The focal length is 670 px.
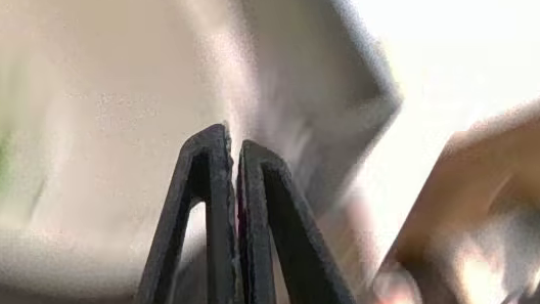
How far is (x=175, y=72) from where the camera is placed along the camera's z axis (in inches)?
14.72

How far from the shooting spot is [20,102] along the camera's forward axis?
15.55 inches

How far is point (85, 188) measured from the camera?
1.223 ft

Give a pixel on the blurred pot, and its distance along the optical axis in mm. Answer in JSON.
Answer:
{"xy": [79, 8], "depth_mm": 383}

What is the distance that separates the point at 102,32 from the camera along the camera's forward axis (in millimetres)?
385

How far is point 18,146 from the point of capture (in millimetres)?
382

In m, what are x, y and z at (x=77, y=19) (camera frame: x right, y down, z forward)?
(-0.115, -0.078, 0.385)

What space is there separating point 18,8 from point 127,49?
7.2cm

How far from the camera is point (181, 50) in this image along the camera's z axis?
37.1 centimetres

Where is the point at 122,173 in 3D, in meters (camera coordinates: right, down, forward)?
(-0.084, 0.012, 0.371)

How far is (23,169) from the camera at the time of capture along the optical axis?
376mm

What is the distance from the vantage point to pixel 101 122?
0.39 m

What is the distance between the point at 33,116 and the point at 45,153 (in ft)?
0.09
